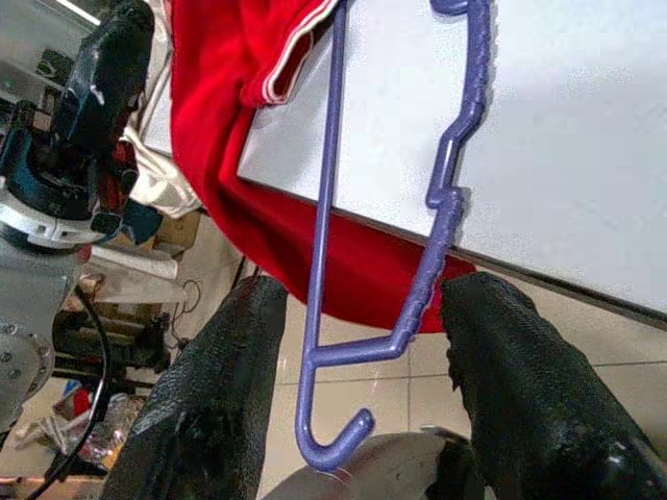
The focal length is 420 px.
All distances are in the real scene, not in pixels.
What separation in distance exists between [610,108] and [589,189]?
22mm

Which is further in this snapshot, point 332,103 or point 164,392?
point 332,103

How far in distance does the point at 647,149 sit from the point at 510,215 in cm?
3.7

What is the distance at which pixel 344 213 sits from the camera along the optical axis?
205 millimetres

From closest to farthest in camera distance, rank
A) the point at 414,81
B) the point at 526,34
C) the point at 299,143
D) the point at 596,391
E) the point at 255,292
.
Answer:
1. the point at 596,391
2. the point at 255,292
3. the point at 526,34
4. the point at 414,81
5. the point at 299,143

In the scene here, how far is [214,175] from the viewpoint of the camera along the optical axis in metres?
0.306

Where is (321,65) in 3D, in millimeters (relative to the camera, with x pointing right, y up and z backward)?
(-6, 108, -253)

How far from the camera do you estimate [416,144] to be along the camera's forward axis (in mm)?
174

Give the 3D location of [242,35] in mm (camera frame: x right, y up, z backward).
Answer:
(-65, 153, -308)

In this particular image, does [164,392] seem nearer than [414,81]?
Yes

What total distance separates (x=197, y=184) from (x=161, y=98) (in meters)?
0.281

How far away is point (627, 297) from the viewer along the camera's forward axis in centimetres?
9.4

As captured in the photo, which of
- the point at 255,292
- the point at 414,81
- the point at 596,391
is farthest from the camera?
the point at 414,81

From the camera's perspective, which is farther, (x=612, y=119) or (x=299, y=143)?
(x=299, y=143)

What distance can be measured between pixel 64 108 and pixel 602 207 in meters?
0.230

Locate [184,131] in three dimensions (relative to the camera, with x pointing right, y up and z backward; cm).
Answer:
(-11.2, 8.8, -32.4)

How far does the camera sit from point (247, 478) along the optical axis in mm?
64

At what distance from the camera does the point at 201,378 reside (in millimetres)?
64

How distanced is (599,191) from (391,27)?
0.467 ft

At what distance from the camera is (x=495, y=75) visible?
0.479 ft

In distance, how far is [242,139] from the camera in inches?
11.70

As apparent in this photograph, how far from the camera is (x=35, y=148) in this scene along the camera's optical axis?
0.208 m

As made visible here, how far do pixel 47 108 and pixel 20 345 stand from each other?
13.5 cm
